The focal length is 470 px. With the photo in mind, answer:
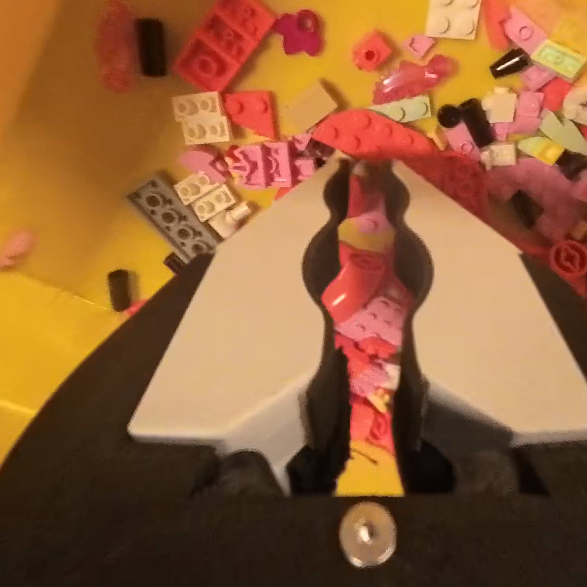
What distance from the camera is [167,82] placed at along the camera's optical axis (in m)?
0.153

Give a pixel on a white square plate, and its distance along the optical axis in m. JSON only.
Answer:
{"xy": [455, 10], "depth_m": 0.127}

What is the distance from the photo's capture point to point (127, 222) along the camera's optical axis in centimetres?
18.7

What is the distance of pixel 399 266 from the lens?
0.114 m

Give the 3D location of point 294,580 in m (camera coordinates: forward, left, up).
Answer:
(0.053, -0.001, -0.027)

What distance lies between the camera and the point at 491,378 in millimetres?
70

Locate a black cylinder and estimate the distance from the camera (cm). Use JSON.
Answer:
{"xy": [151, 46], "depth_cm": 14.2}

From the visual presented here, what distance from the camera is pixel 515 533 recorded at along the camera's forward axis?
52 millimetres

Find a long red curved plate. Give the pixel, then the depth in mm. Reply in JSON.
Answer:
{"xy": [371, 134], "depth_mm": 150}

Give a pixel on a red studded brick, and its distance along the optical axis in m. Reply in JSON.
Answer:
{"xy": [225, 46], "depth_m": 0.142}

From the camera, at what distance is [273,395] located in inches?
2.87

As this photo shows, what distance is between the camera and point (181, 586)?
5.4cm

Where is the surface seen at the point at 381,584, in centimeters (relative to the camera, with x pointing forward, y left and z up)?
(5.1, -1.0, -2.8)

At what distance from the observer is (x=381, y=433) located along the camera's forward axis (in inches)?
9.13
